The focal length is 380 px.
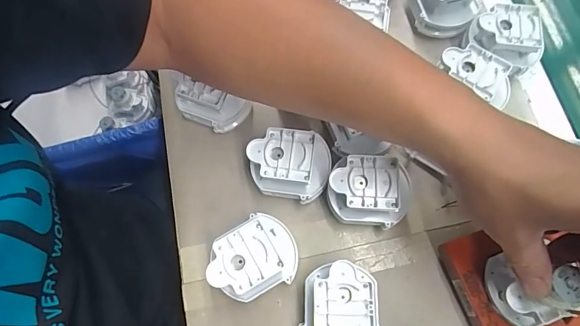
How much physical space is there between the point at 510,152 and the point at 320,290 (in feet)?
0.530

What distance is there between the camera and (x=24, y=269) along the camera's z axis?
212mm

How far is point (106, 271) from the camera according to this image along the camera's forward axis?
0.286 metres

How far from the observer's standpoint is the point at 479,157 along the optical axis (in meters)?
0.216

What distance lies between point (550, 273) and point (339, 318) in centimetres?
14.3

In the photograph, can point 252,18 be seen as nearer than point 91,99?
Yes

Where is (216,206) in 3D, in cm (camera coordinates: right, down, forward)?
(-6.9, 4.1, 36.2)

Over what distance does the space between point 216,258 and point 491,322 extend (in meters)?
0.218

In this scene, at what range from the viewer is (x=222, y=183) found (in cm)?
37.0

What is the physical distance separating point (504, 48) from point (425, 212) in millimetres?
167

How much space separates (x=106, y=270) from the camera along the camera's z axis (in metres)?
0.287

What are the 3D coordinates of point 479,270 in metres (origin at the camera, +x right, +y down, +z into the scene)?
(0.151, 0.086, 0.306)

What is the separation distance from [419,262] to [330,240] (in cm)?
8.0

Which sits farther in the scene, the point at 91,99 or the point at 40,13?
the point at 91,99

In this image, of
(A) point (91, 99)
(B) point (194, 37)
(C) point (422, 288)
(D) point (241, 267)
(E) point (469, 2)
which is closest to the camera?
(B) point (194, 37)

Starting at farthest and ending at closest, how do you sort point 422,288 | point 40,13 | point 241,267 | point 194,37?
1. point 422,288
2. point 241,267
3. point 194,37
4. point 40,13

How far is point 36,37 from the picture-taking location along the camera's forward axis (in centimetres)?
21.9

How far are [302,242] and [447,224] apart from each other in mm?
132

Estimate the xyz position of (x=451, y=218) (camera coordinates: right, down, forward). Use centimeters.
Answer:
(14.6, 5.0, 34.6)

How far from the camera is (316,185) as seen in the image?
1.093 ft

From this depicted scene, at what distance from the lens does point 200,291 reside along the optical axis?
0.333 m

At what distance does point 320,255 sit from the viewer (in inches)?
13.34

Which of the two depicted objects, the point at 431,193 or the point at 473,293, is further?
the point at 431,193
